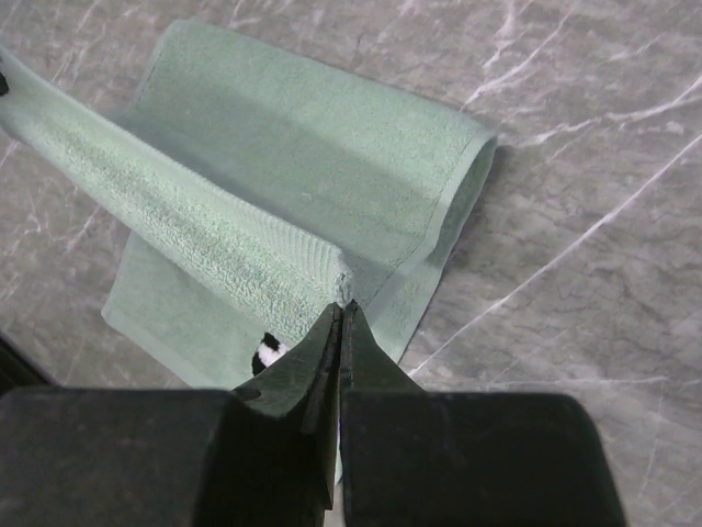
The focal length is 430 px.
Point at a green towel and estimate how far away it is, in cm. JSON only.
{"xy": [283, 186], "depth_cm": 30.4}
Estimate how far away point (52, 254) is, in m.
0.41
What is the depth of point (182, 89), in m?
0.34
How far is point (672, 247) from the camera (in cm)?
22.9
